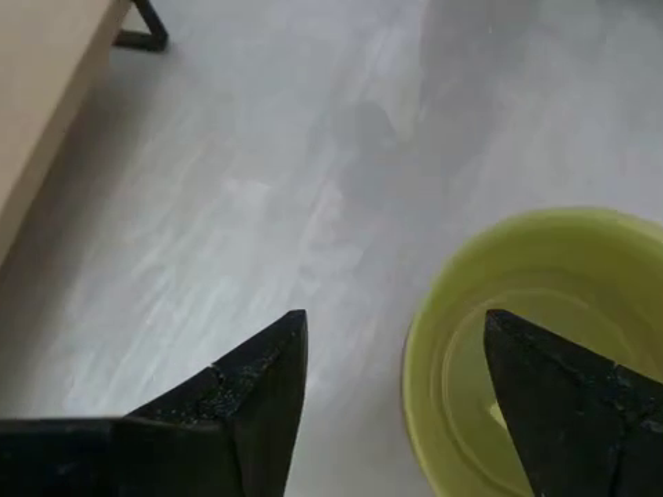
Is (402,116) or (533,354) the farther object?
(402,116)

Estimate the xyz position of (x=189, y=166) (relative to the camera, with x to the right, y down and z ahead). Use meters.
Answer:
(-0.079, -0.046, 0.255)

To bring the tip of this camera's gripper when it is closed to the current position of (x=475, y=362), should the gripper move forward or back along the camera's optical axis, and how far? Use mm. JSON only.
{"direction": "forward", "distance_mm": 66}

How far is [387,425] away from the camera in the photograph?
0.201 meters

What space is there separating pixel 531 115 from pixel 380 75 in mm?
90

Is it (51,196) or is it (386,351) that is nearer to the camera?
(386,351)

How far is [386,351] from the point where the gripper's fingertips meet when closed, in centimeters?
10.8

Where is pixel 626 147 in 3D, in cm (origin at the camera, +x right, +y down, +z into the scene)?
(16.2, -5.6, 23.6)

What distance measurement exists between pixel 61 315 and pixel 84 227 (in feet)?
0.158

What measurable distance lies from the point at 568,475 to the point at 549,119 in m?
0.225

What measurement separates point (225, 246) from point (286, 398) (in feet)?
0.535

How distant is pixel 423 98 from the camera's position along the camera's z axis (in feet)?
0.844

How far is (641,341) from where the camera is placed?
158 mm

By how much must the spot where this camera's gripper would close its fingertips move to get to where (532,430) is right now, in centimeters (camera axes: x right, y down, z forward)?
(2.1, 1.4, -2.8)

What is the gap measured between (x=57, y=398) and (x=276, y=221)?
0.135m

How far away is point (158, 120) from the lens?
0.875 feet

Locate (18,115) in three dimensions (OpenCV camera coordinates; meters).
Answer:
(-0.145, -0.062, 0.215)

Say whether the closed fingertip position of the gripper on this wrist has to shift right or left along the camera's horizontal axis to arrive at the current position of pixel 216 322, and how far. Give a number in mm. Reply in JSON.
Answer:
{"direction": "left", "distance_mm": 73}

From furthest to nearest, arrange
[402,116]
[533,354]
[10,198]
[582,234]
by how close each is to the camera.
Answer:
[402,116]
[10,198]
[582,234]
[533,354]

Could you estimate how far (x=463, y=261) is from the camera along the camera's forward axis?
0.493 ft

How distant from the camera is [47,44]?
8.75 inches

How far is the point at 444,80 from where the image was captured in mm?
260

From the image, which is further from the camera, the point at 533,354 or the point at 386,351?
the point at 386,351

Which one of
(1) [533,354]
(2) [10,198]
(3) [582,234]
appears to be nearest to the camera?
(1) [533,354]

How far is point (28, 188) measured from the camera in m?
0.206

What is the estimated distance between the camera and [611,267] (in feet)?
0.497

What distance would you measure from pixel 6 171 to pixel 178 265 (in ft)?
0.278
